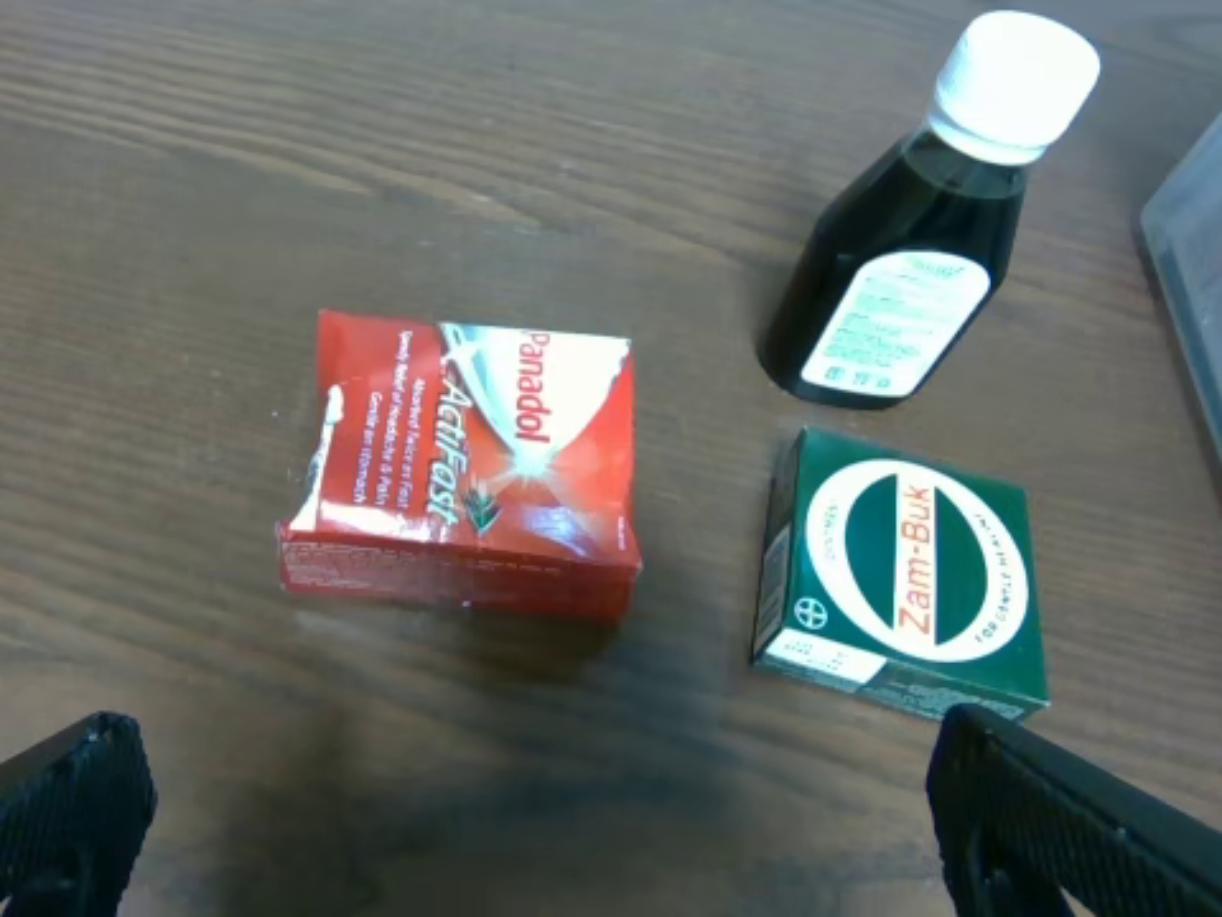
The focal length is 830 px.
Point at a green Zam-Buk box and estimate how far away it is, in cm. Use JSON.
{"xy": [902, 566], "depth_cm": 20.1}
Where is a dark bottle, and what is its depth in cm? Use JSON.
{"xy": [910, 243], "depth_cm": 20.8}
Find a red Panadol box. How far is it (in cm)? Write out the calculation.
Position in the image: (467, 464)
Opposite edges: (314, 451), (633, 481)
Apparent span = sqrt((633 - 314)^2 + (481 - 451)^2) = 320 px
Actual span: about 7.7 cm
Distance from the camera = focal length * actual span / apparent span = 830 * 7.7 / 320 = 20.0 cm
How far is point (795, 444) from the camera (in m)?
0.228
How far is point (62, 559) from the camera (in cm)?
20.9
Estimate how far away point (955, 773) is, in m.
0.090
